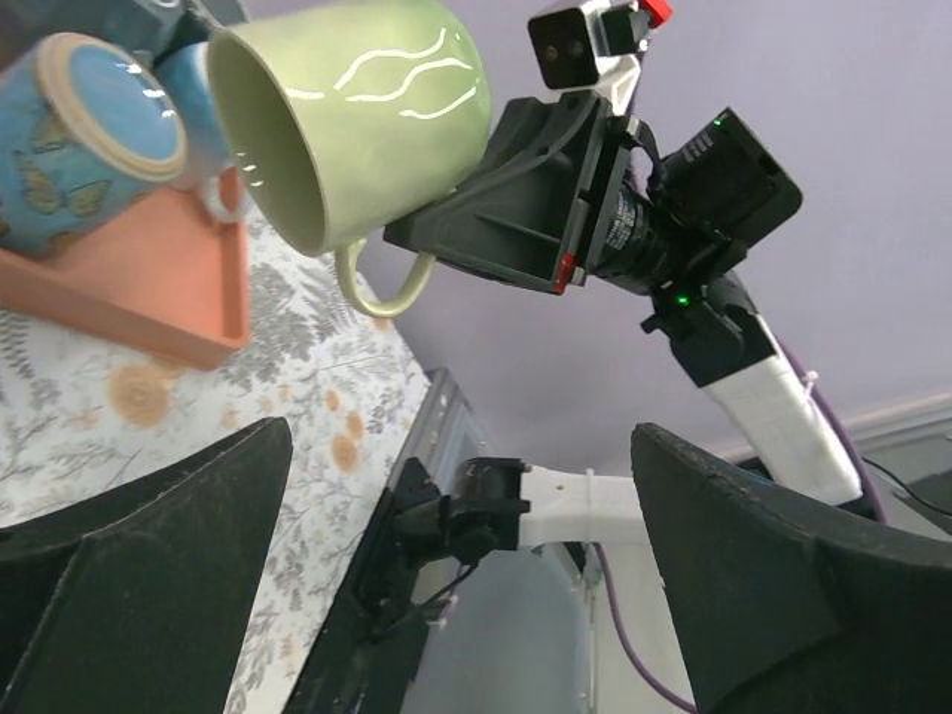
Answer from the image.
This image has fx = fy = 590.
(1) Out of reach or not: with a 700 millimetres straight-line reach from the fingertips, is the light blue mug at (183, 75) out of reach?
Solution: No.
(2) Is the handle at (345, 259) within 200 millimetres of the gripper fingertips along a straight line?
Solution: Yes.
